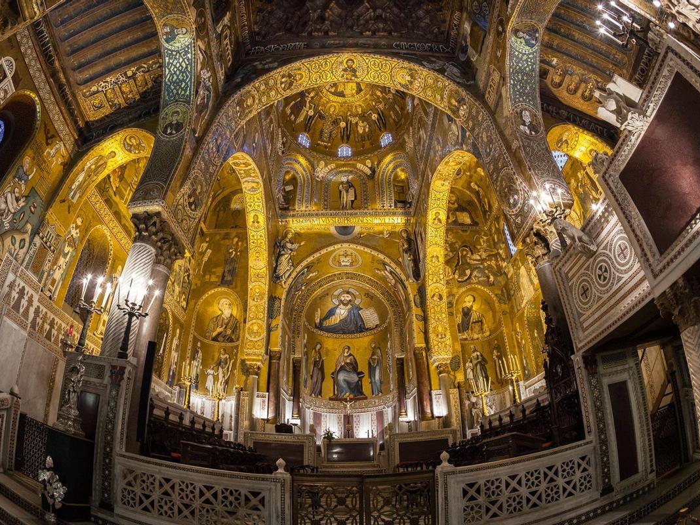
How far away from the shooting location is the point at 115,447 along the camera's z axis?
6597mm

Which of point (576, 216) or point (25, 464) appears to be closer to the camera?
point (25, 464)

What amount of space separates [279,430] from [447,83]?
38.8ft

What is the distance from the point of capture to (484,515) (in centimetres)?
588

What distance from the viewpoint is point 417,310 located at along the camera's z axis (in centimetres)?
1749

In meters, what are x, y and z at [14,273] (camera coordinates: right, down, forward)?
(-7.61, 0.25, 10.23)

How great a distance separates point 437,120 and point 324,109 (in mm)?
5952

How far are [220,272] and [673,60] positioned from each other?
1640 cm

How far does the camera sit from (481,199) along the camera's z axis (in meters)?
18.4

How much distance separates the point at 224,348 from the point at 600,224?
1397 centimetres

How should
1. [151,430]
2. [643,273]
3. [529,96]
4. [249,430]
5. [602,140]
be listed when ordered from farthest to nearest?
1. [249,430]
2. [602,140]
3. [529,96]
4. [151,430]
5. [643,273]

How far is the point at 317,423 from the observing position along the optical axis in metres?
18.1

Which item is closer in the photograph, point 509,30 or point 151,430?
point 151,430

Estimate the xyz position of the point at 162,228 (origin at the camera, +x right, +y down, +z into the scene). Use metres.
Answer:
(-3.76, -0.68, 9.02)

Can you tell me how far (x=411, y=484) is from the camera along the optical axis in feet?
19.6

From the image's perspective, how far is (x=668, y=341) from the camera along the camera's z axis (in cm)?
798

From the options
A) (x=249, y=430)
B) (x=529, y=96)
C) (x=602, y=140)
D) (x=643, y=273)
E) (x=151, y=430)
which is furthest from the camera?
(x=249, y=430)

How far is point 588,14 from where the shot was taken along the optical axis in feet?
33.7

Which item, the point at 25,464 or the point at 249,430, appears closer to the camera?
the point at 25,464

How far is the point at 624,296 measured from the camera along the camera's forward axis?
6.16 meters

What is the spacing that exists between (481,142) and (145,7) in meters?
8.89

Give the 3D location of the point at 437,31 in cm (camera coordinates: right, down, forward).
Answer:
(260, -685, 1332)

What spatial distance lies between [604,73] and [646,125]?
23.6ft
